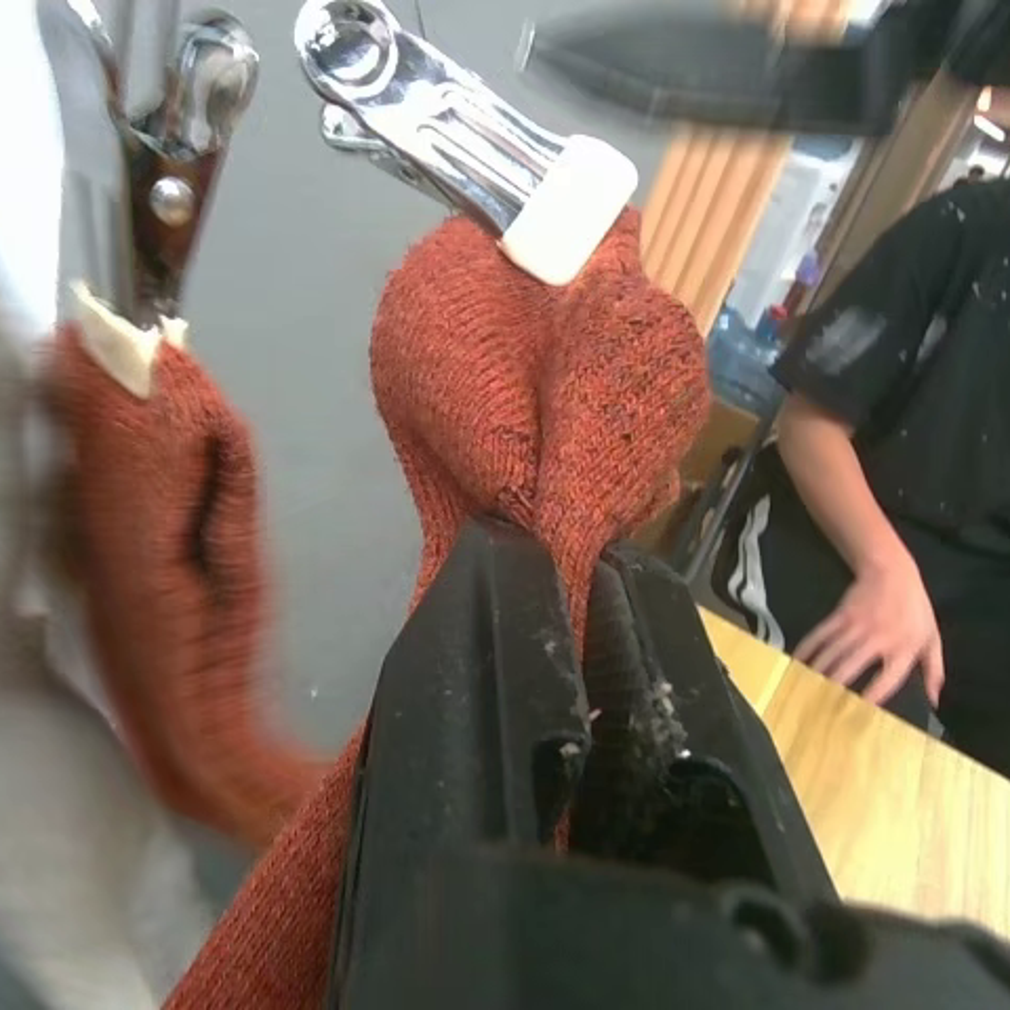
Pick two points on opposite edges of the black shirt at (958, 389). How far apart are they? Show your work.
Actual size ≈ 37.3 cm
Endpoints: (958, 190), (958, 543)
Size in the image = 543 - 190 = 353 px
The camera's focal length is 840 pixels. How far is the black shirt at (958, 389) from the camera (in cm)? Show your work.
Distance = focal length * actual size / size in the image = 840 * 37.3 / 353 = 88.8 cm
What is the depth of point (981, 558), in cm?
93.5
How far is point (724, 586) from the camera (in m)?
1.001
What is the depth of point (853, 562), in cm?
87.2
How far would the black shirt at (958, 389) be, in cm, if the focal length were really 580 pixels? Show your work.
Distance = focal length * actual size / size in the image = 580 * 37.3 / 353 = 61.3 cm
